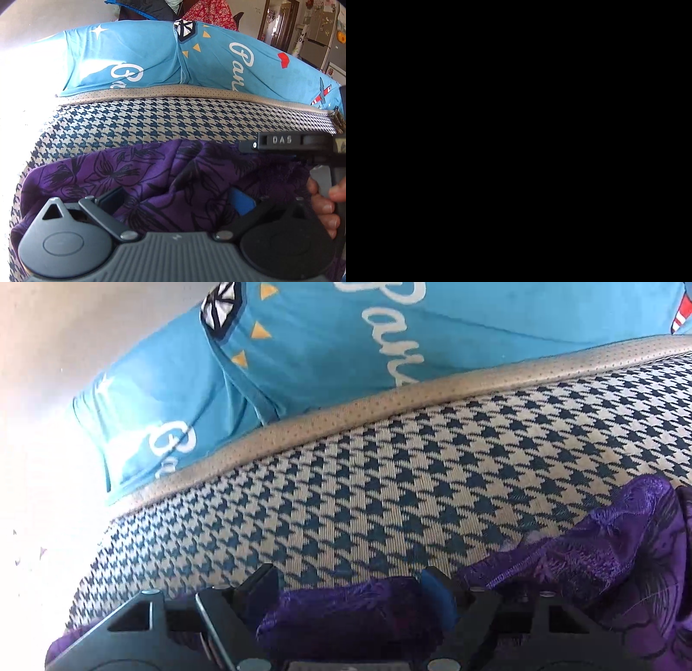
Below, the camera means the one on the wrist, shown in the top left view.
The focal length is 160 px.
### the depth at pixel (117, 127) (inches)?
10.7 inches

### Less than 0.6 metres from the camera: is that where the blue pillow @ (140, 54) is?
yes

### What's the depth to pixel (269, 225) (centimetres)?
6.1 centimetres

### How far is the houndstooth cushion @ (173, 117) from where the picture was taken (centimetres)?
30.6 centimetres

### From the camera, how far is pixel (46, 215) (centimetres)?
6.3 centimetres

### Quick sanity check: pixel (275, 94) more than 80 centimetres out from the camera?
no

